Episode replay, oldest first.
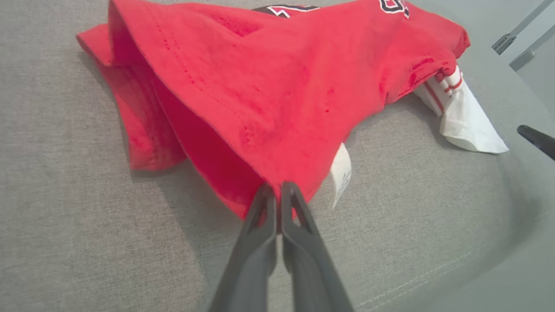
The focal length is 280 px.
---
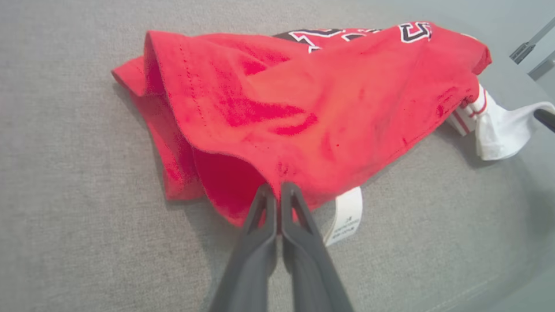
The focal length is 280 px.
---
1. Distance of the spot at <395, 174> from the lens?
23.8 cm from the camera.
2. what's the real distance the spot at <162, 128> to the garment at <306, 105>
That's roughly 8.7 cm.
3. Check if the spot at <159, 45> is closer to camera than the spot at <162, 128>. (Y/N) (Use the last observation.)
Y
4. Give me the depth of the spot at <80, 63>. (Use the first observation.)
Its depth is about 17.8 cm.
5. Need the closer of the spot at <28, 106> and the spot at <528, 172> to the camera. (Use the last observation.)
That's the spot at <28, 106>.
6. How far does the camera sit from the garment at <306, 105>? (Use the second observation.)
Estimated at 16.4 cm.
